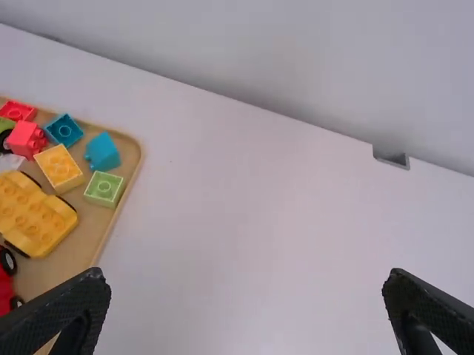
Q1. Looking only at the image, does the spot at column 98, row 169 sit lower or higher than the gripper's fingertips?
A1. higher

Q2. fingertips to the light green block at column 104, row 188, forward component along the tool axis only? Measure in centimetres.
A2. 21.6 centimetres

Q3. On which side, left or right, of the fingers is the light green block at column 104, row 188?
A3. left

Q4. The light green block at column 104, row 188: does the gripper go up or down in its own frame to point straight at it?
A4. down

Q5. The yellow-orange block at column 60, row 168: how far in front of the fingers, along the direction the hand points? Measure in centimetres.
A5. 21.9 centimetres

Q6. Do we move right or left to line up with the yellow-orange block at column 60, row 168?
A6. left

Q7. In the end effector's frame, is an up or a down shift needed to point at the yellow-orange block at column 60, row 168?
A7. down

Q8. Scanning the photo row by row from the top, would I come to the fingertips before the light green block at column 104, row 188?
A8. no

